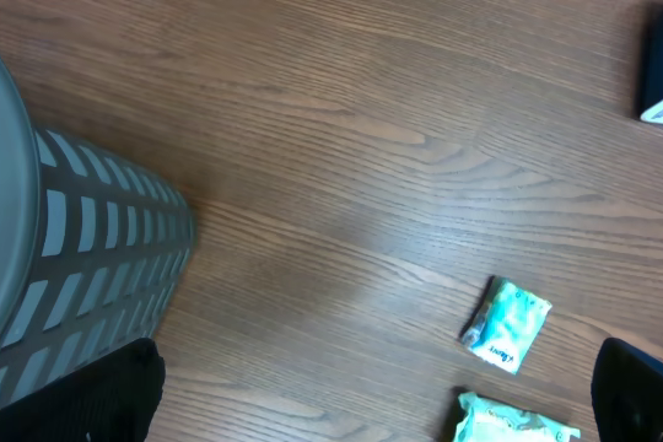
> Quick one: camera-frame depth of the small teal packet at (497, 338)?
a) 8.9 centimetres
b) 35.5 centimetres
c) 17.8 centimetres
b) 35.5 centimetres
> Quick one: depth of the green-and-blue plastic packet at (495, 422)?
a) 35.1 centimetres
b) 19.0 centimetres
a) 35.1 centimetres
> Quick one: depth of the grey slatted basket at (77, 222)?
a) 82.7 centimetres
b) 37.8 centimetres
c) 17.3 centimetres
c) 17.3 centimetres
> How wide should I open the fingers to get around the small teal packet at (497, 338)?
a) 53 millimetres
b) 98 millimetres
a) 53 millimetres
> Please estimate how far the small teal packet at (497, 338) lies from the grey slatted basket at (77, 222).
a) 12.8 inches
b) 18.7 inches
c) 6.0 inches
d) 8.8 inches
a) 12.8 inches
